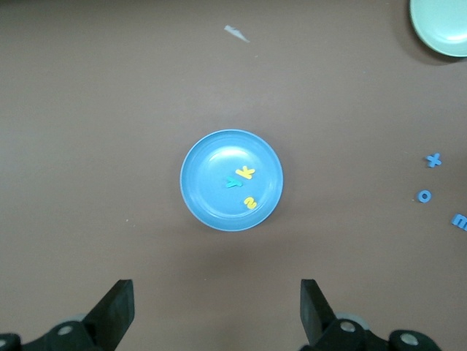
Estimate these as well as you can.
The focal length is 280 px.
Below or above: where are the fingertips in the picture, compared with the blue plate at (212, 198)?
below
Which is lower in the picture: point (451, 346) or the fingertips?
point (451, 346)
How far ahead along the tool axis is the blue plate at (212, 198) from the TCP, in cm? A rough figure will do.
40
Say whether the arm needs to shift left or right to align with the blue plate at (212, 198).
left
